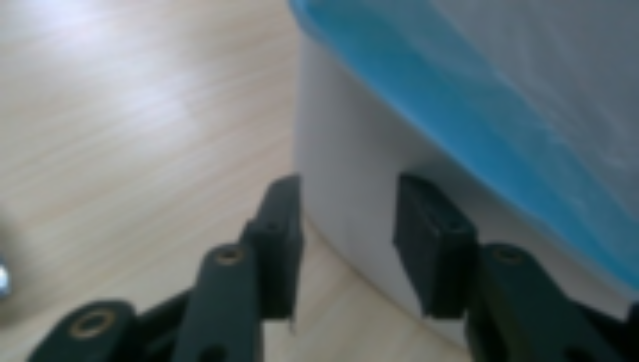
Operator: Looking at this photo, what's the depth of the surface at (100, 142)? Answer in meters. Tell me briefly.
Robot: About 0.203 meters.
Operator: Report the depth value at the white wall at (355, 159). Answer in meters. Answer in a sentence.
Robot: That's 0.118 meters.
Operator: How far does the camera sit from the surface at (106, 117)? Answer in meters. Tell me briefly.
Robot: 0.217 meters, roughly.
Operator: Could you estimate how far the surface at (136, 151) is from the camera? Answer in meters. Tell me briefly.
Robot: Roughly 0.203 meters from the viewpoint.
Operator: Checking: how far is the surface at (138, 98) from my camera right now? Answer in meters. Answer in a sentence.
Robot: It's about 0.233 meters away.
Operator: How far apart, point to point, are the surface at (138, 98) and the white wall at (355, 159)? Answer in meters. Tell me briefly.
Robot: Just about 0.190 meters.
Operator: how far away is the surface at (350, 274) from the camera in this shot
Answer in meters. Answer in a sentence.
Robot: It's about 0.173 meters away.
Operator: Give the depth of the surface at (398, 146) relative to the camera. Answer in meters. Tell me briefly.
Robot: Approximately 0.095 meters.
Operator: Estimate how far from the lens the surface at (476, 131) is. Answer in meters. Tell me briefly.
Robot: Approximately 0.072 meters.
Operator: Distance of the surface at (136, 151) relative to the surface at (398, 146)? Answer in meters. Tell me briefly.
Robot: approx 0.174 meters
